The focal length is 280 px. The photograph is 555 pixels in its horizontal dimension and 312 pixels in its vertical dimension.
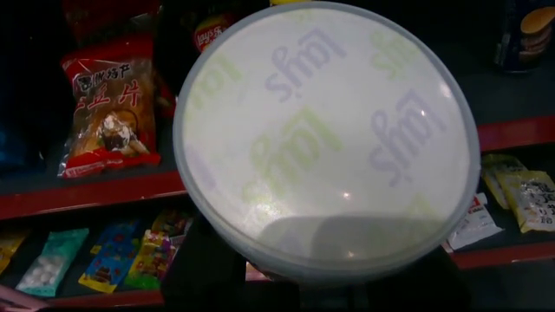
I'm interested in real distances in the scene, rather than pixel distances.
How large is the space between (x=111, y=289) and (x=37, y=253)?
1.717ft

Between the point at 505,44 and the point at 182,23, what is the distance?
23.82 inches

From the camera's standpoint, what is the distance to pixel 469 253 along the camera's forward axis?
0.703 m

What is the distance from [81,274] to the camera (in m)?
0.877

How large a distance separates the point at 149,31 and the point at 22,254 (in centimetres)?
110.9

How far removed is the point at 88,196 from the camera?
1.575 feet

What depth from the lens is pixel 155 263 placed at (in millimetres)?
787

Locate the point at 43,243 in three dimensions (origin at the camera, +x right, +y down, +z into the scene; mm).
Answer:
(-914, 314, 1080)

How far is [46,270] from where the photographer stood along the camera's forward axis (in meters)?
0.917

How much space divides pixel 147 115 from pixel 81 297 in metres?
0.691

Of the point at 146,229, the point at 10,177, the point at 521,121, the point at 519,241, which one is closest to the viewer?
the point at 521,121

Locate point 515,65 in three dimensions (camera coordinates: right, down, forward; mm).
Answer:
(415, -170, 495)

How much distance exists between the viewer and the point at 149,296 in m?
0.754

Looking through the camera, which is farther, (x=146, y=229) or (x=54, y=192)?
(x=146, y=229)

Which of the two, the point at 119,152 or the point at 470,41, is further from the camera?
the point at 470,41

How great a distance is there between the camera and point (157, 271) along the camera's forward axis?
2.527ft

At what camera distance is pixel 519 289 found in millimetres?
984
